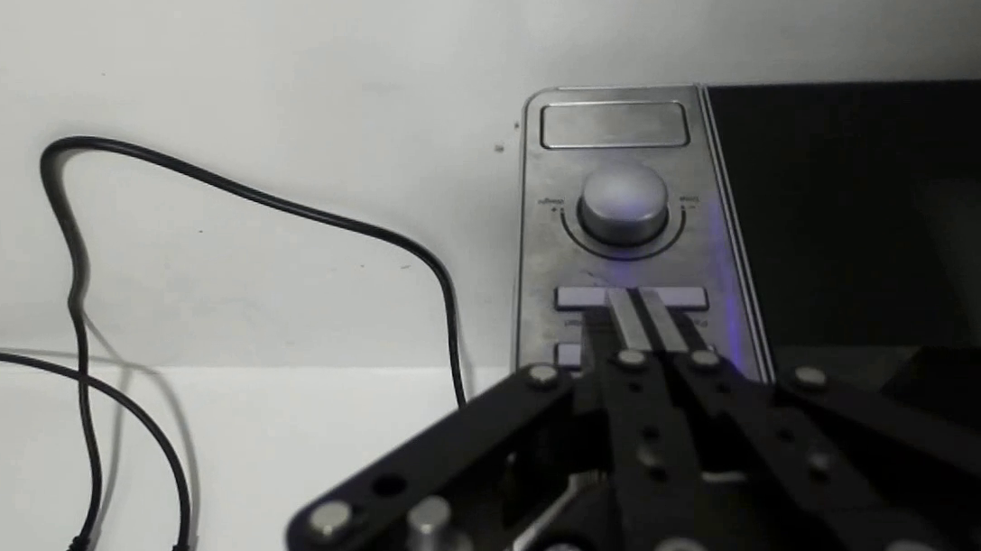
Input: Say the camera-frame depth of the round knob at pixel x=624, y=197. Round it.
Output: about 0.22 m
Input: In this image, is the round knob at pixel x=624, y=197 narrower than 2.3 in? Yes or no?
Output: yes
